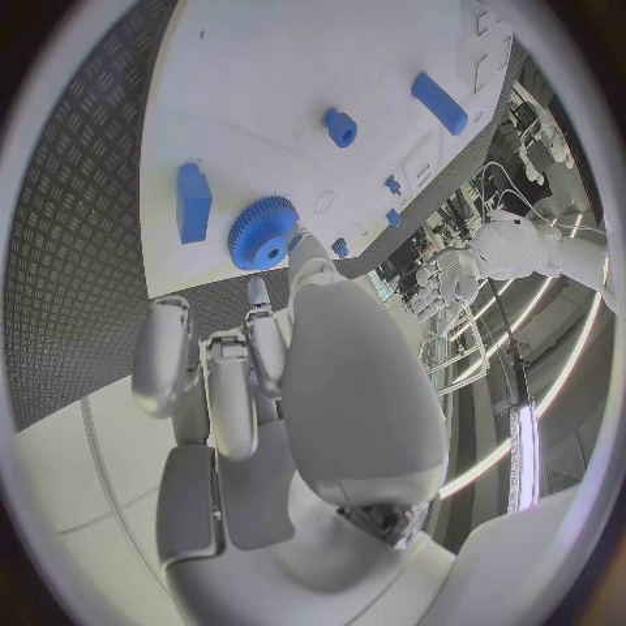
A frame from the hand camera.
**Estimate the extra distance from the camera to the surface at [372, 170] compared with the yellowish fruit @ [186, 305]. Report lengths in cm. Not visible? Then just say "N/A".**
N/A

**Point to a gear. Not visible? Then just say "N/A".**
[266, 234]

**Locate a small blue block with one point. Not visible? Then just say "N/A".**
[193, 201]

